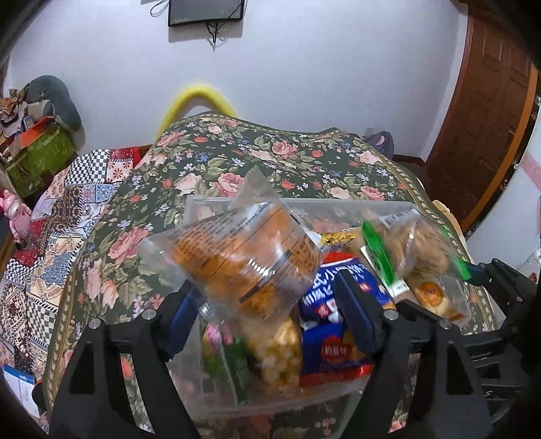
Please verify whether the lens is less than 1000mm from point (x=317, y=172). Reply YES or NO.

YES

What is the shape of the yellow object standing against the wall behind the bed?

A curved arch

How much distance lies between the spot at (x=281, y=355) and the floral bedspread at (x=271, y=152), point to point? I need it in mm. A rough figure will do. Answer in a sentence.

Measured in 3D, the distance from the spot at (x=281, y=355) to the floral bedspread at (x=271, y=152) is 402mm.

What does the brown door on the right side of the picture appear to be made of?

Wood

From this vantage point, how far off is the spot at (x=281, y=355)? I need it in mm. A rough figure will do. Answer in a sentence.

Along the camera's viewing axis, the spot at (x=281, y=355) is 97mm out.

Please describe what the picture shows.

Black gripper fingers are positioned at a clear bin filled with packaged items, which rests on a floral-patterned bed in a room with pale walls.

